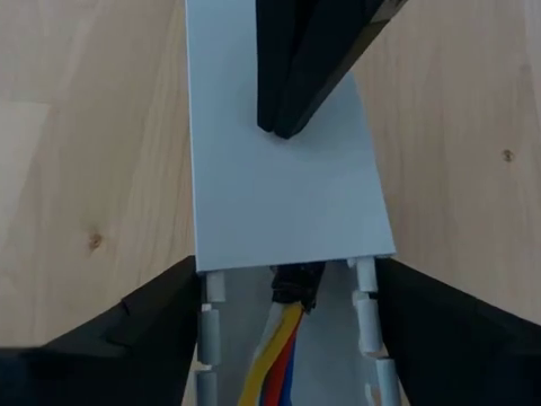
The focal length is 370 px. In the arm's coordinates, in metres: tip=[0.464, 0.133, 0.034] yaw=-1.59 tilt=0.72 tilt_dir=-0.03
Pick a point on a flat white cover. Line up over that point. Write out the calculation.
Flat white cover: pixel (283, 182)
Where the gripper would land: (291, 269)
Offset right in the image ≈ -0.004 m
Offset up in the image ≈ 0.018 m
Image right, in the arm's axes = (cos(yaw), sin(yaw)) = (cos(-1.59), sin(-1.59)) = (-0.019, -1.000)
Image up, in the arm's axes = (-sin(yaw), cos(yaw)) = (1.000, -0.019)
Move = offset right · image right + offset up · image up = -0.004 · (-0.019, -1.000) + 0.018 · (1.000, -0.019) = (0.018, 0.004) m
Target = tip + move = (0.464, 0.133) + (0.018, 0.004) = (0.482, 0.137) m
Length of the move = √(0.018² + 0.004²) = 0.018 m
Lined up before the move (within 0.02 m)? 0.018 < 0.02, so yes
